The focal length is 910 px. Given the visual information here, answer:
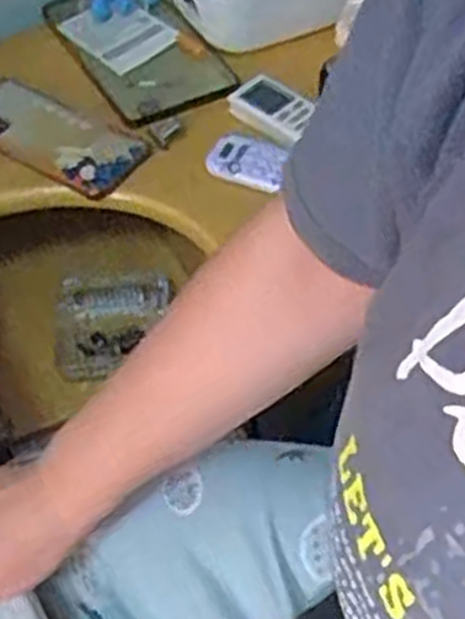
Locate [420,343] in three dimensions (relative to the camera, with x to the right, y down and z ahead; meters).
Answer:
(0.056, 0.010, 0.267)

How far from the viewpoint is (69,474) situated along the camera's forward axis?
49.8 centimetres

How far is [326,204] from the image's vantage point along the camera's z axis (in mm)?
381

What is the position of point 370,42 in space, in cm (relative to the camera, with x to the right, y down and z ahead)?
(4.8, -9.3, 31.8)

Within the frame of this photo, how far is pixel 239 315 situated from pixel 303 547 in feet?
0.527

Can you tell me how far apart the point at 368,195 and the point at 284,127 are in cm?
47.8

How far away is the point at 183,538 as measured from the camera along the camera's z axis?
0.556 meters

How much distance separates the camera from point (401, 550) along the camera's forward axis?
0.869ft

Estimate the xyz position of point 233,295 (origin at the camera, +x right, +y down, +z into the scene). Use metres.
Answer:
(0.001, -0.007, 0.455)

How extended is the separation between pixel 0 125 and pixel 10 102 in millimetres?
28

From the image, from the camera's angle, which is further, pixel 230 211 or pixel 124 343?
pixel 124 343

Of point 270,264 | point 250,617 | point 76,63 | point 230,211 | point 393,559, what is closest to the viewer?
point 393,559

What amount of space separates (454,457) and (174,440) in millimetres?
247

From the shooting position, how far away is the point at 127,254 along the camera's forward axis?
963mm

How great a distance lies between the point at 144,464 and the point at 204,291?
0.102 metres

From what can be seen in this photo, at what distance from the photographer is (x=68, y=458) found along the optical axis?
19.76 inches

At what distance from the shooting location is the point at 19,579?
0.509 meters

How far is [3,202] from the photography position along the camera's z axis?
791 mm

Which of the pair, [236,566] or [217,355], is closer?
[217,355]

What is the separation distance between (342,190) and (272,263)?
0.088 meters

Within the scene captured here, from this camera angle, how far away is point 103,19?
927mm

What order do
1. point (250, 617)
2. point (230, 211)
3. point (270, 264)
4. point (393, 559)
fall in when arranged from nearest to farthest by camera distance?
point (393, 559)
point (270, 264)
point (250, 617)
point (230, 211)

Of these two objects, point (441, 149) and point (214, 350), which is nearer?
point (441, 149)
